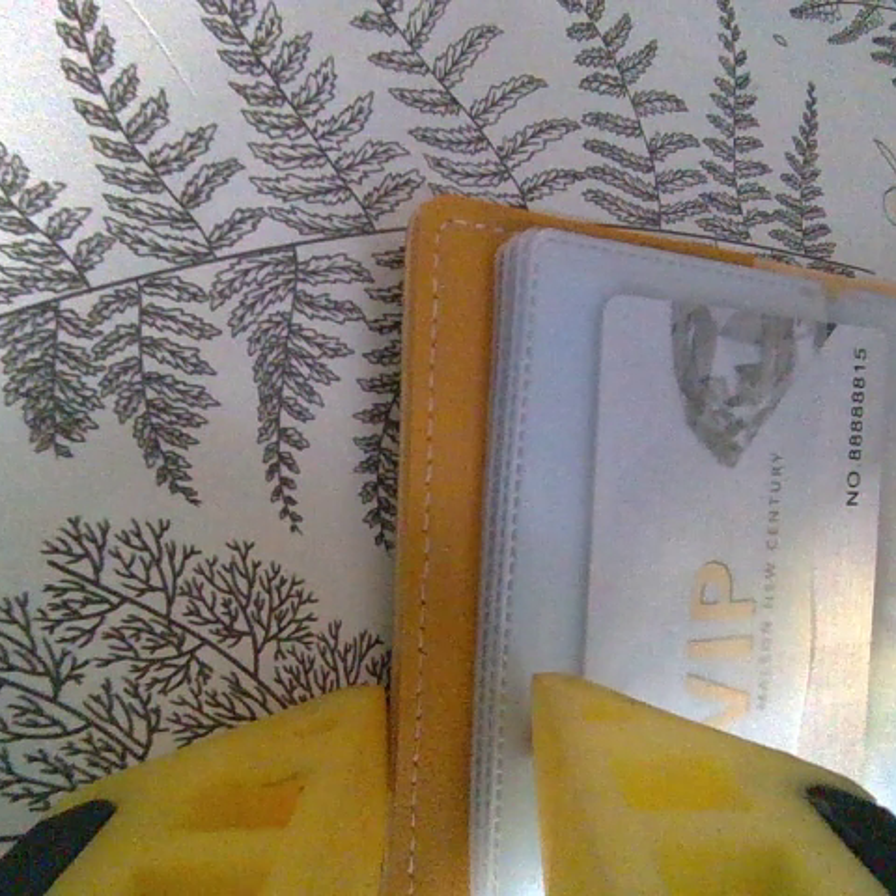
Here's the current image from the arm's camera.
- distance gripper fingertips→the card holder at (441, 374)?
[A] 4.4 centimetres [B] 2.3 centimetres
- A
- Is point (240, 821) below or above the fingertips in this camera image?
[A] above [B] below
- B
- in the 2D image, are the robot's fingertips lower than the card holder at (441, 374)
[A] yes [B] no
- A
